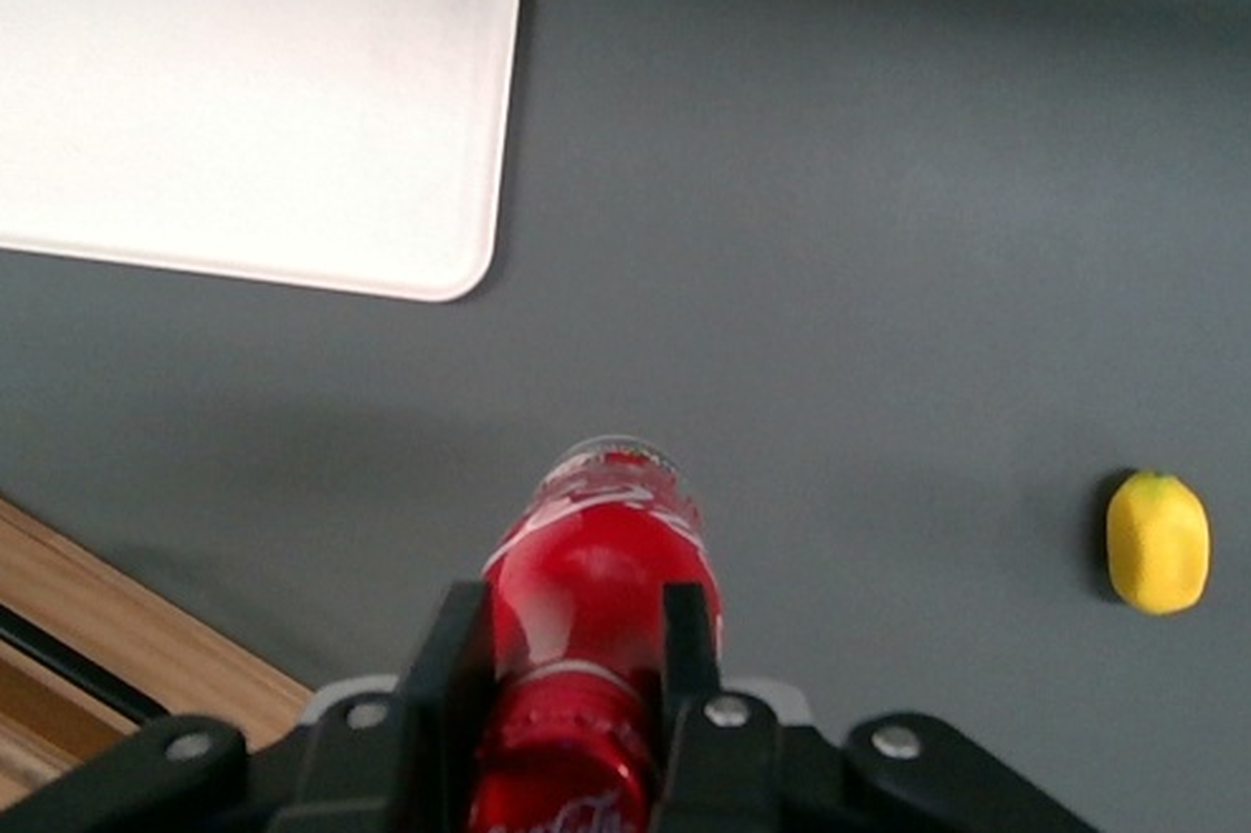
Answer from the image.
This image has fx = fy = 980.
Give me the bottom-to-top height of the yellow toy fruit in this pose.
about 0.048 m

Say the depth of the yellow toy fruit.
about 0.535 m

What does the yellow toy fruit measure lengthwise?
about 0.080 m

